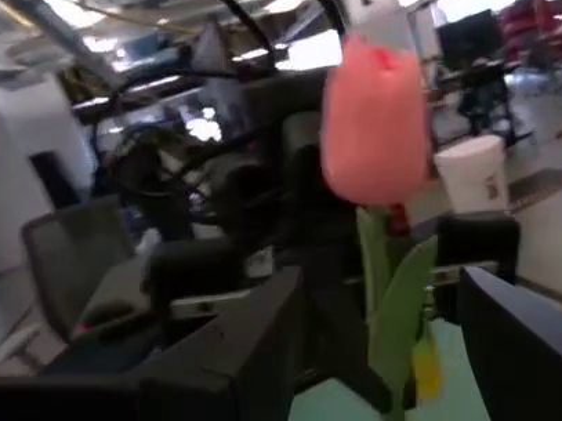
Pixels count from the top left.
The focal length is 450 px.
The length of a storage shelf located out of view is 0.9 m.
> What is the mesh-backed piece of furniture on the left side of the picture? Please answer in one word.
Chair
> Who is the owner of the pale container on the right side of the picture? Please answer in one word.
Unknown
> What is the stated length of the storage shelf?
The stated length of the storage shelf is 0.9 m.
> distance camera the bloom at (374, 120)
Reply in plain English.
Approximately 0.11 meters.
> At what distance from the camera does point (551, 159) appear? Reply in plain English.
Estimated at 3.87 meters.
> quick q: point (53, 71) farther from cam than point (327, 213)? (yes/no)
Yes
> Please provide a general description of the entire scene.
The photo shows a pink artificial-looking flower with a green stem and leaf upright near dark gripper parts in the foreground. Behind it are blurry black robotic equipment and cables, along with a pale cup on the right. The setting appears to be an indoor workspace with chairs and bright overhead lights.
